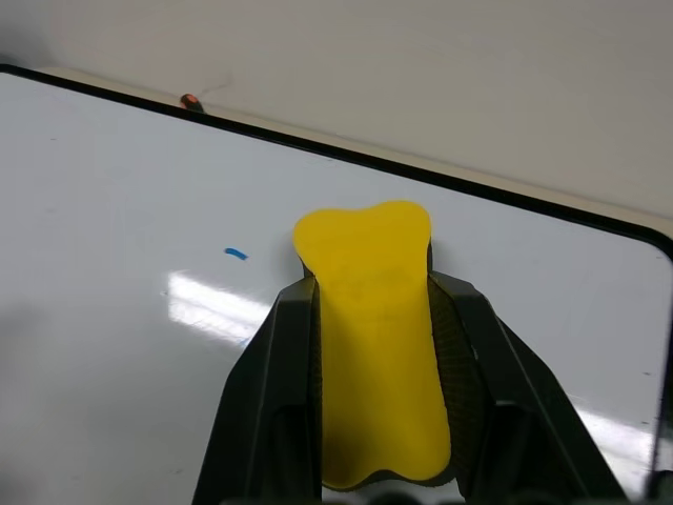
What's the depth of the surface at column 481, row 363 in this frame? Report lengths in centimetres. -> About 6.6 centimetres
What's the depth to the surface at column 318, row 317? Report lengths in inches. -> About 3.6 inches
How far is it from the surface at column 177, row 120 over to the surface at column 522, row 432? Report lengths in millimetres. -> About 159 millimetres
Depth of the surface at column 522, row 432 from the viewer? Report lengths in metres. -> About 0.062 metres
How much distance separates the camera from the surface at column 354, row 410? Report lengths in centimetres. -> About 8.8 centimetres
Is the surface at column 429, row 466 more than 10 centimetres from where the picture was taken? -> No
